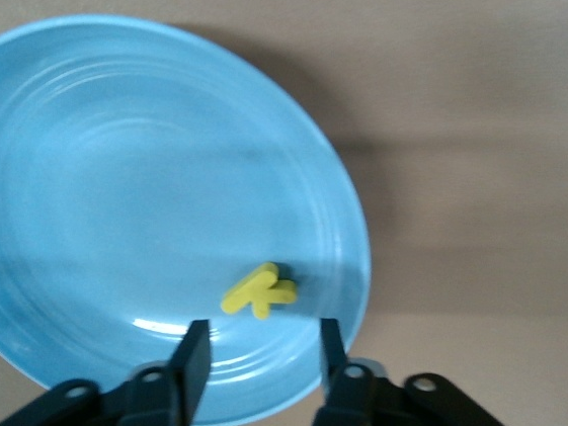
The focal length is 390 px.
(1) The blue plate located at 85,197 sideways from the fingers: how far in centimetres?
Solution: Left 8.4 centimetres.
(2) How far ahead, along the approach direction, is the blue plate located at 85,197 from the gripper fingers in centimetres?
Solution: 2.2 centimetres.
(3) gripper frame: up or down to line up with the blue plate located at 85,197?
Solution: Up.
